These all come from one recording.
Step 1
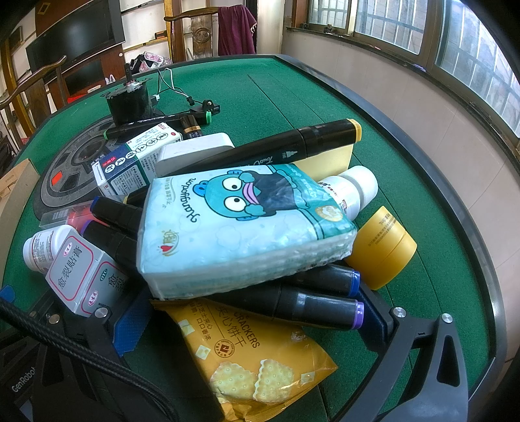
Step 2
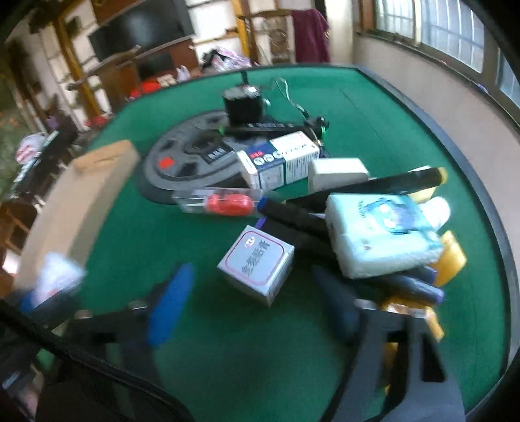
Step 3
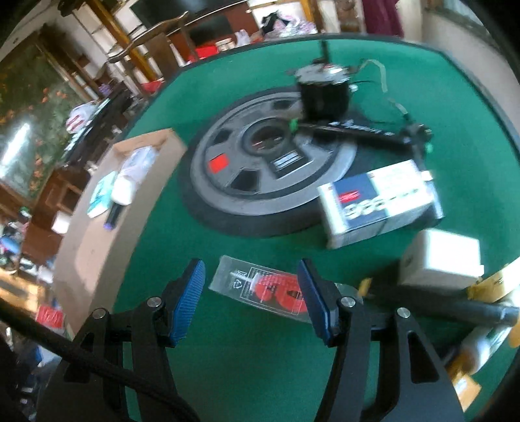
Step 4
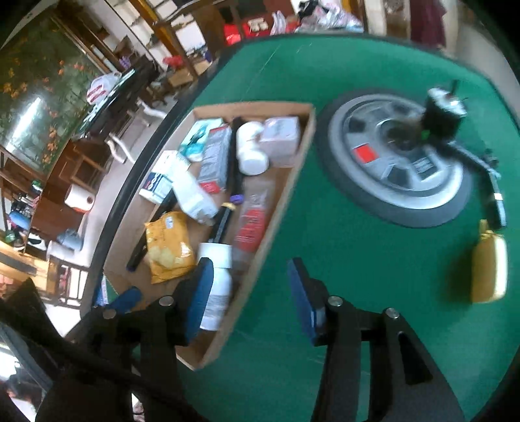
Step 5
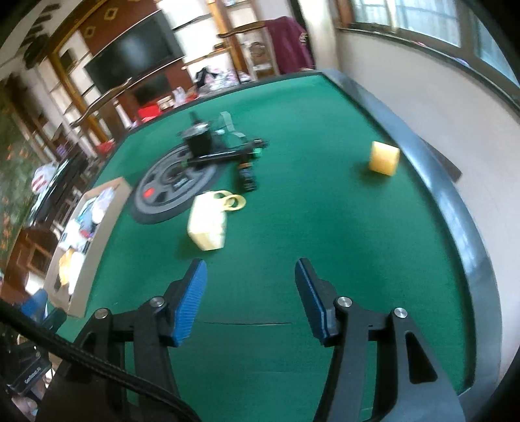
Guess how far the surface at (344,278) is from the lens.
171 millimetres
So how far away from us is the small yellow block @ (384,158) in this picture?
203 millimetres
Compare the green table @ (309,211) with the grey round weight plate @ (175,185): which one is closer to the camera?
the green table
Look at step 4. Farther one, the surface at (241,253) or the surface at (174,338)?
the surface at (241,253)
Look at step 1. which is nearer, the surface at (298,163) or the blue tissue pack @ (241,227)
the blue tissue pack @ (241,227)
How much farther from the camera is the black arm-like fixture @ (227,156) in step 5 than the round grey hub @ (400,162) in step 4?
160 millimetres
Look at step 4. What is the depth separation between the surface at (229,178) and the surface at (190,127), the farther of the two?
69 millimetres
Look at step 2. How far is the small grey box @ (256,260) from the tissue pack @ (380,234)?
72 millimetres
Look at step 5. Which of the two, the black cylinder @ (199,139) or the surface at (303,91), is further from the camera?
the surface at (303,91)
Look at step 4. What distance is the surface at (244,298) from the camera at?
169 millimetres
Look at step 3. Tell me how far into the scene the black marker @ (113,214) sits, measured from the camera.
233 millimetres
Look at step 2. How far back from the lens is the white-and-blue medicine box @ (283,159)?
176 millimetres
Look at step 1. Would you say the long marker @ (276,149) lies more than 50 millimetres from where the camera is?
yes
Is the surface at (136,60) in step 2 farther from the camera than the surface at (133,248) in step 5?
yes
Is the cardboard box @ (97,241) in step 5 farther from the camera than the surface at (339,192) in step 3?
yes
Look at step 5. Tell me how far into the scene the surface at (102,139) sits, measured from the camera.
2173 millimetres
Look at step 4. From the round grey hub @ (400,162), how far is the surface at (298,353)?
220 millimetres
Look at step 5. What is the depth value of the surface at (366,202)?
212 millimetres
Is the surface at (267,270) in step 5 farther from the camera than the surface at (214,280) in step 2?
yes
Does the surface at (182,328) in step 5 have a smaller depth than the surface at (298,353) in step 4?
yes
